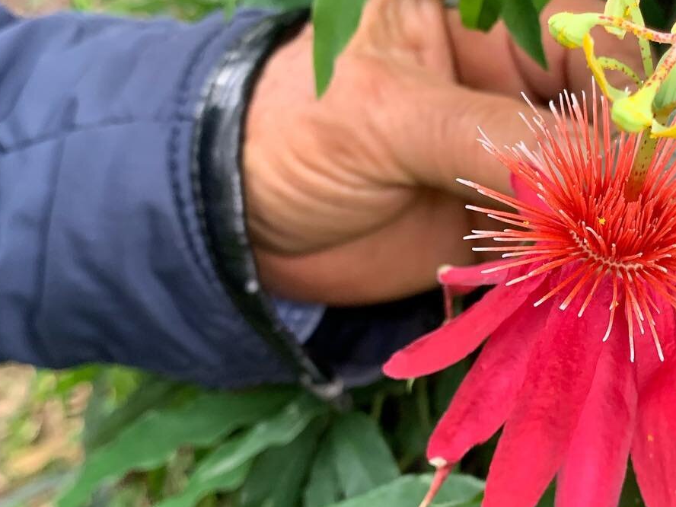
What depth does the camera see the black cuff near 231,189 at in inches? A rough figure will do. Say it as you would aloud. twenty inches
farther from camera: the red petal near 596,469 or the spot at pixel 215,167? the spot at pixel 215,167
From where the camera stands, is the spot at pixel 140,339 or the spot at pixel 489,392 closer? the spot at pixel 489,392
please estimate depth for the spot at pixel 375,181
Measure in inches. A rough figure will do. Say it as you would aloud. twenty inches
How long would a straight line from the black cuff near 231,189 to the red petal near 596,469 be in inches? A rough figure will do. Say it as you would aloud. eight inches
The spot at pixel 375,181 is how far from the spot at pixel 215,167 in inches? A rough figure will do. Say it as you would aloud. two inches
